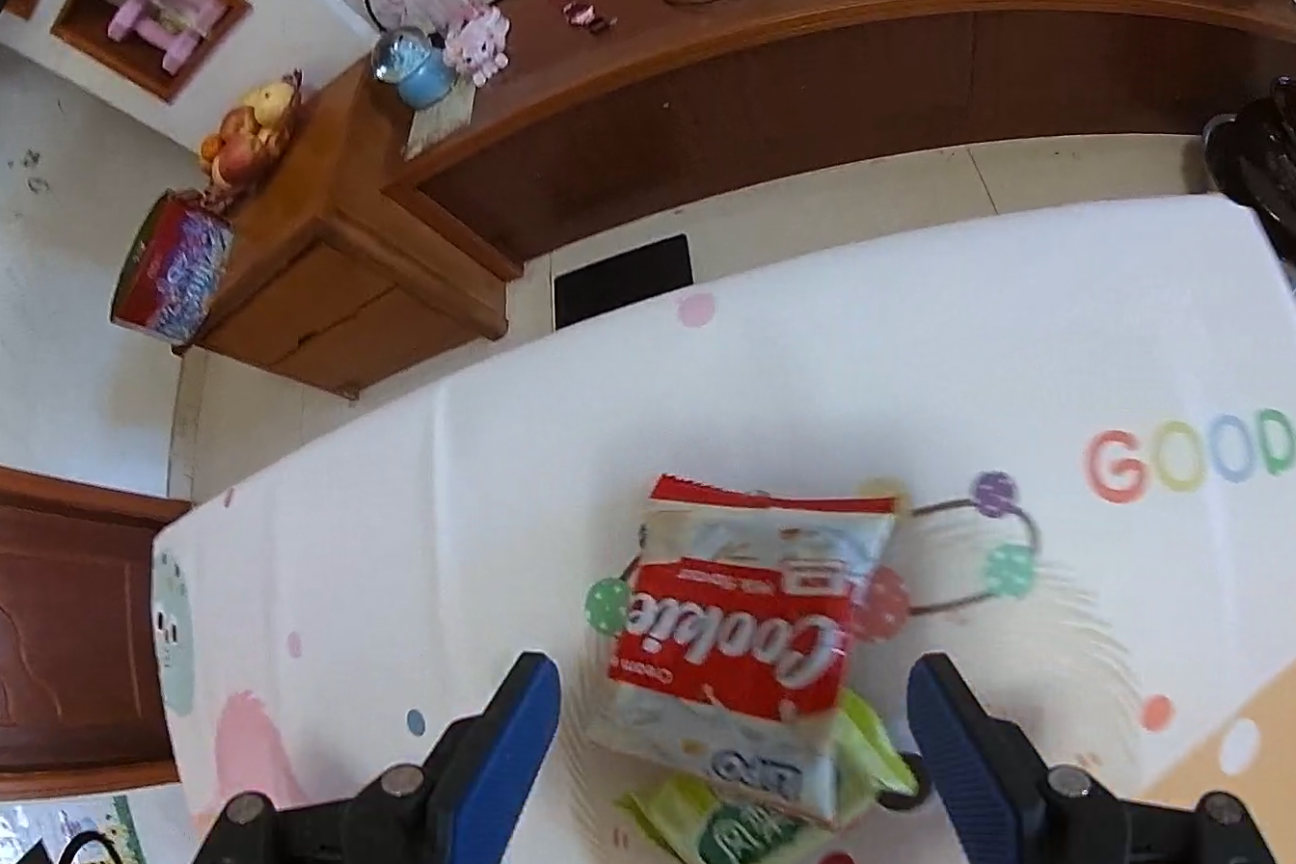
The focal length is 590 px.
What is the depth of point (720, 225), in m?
0.94
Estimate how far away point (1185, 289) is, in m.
0.15
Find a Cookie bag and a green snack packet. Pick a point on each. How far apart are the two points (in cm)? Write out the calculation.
Cookie bag: at (744, 633), depth ≈ 14.7 cm
Green snack packet: at (740, 840), depth ≈ 14.7 cm
Difference in the image plane ≈ 6.2 cm
Depth difference = 14.7 − 14.7 = 0.0 cm
Distance = √(difference in the image plane² + depth difference²) = √(6.2² + 0.0²) = 6.2 cm
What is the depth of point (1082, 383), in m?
0.16
